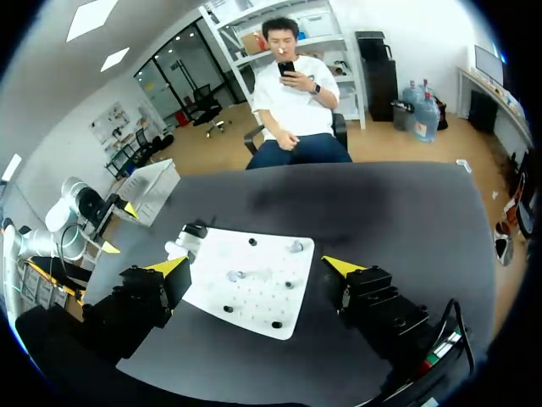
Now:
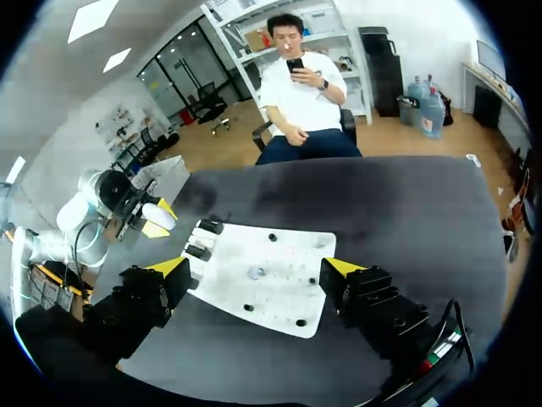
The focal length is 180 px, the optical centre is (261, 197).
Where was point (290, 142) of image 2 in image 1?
[281, 147]
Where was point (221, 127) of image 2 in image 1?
[215, 129]
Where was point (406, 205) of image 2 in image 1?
[388, 212]
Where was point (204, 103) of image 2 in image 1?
[199, 105]
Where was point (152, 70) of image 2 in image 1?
[149, 71]
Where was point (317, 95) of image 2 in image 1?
[309, 99]
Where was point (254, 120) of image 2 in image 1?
[249, 123]
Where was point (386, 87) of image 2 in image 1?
[381, 92]
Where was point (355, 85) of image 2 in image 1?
[349, 89]
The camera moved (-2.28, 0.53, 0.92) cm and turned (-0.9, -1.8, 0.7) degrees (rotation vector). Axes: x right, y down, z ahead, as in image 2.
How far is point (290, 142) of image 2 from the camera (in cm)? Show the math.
Same point in image 1: (281, 147)
Lens distortion: small
Corrected for the turn = (281, 147) rotated by (0.9, 1.8, -0.7) degrees = (286, 143)
Shift in x = 286 − 290 = -4 px, too small to triangulate
Depth by eye ≈ 85.4 cm
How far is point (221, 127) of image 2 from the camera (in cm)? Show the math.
Same point in image 1: (215, 129)
Lens distortion: too large to triangulate
Depth by eye ≈ 302.2 cm
